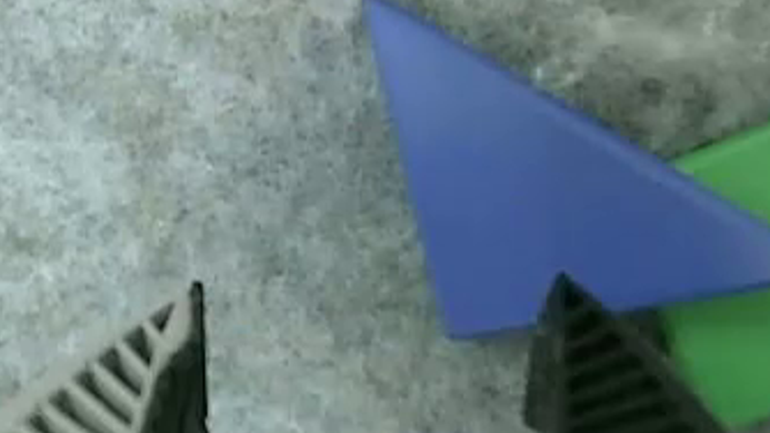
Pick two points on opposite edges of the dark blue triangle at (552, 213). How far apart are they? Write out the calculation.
True span ~ 3.1 cm
Edge pixels: (482, 333), (603, 126)
Span in the image = sqrt((603 - 482)**2 + (333 - 126)**2) = 240 px
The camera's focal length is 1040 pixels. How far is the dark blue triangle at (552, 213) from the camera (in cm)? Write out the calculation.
Distance from the camera = focal length * true span / span in the image = 1040 * 3.1 / 240 = 13.4 cm
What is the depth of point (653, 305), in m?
0.129
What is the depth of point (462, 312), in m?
0.137
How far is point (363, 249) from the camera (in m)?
0.149
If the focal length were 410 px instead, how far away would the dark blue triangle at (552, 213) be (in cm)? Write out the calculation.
Distance from the camera = focal length * true span / span in the image = 410 * 3.1 / 240 = 5.3 cm
